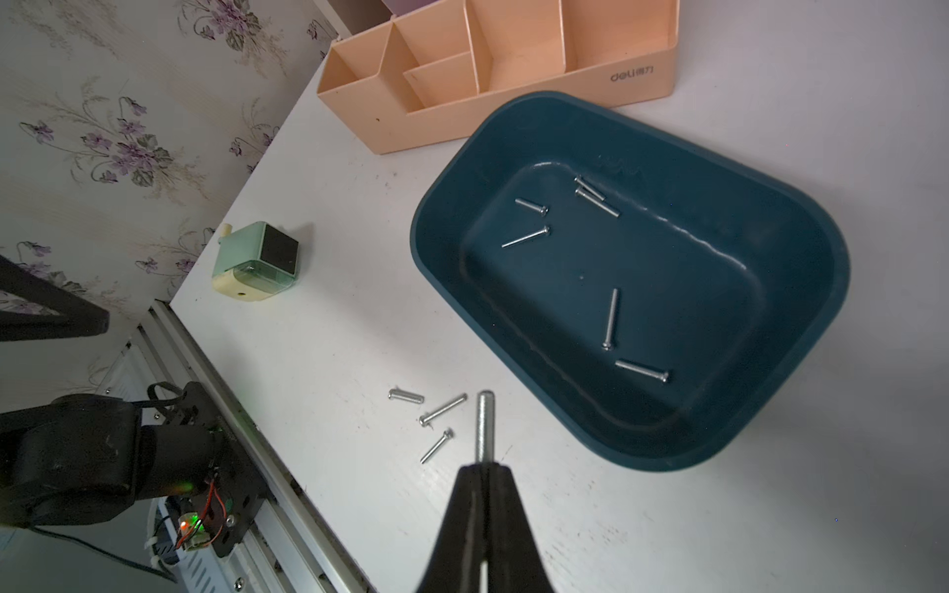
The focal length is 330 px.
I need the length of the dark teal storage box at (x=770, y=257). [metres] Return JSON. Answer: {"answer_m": 0.249}
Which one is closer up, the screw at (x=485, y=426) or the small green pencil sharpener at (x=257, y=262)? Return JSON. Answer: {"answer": "screw"}
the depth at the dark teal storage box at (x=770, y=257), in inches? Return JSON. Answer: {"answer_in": 8.1}
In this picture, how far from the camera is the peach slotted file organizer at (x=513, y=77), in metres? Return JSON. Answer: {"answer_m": 0.324}
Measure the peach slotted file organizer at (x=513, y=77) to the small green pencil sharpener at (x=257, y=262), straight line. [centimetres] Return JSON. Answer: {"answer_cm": 32.6}
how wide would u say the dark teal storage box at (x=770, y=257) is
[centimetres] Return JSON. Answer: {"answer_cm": 16.6}
